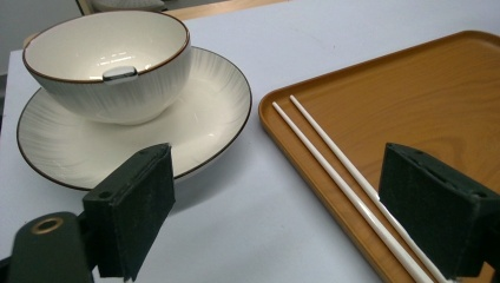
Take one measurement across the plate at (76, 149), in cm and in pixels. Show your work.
Actual span ≈ 16.6 cm
Opposite edges: (24, 157), (250, 96)
Apparent span = √((250 − 24)² + (157 − 96)²) = 234 px
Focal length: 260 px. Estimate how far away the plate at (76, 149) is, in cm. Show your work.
Depth = focal length × actual span / apparent span = 260 × 16.6 / 234 = 18.4 cm
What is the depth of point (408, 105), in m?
0.262
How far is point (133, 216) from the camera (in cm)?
6.9
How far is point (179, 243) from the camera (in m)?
0.164
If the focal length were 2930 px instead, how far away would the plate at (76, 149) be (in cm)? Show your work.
Depth = focal length × actual span / apparent span = 2930 × 16.6 / 234 = 207.9 cm
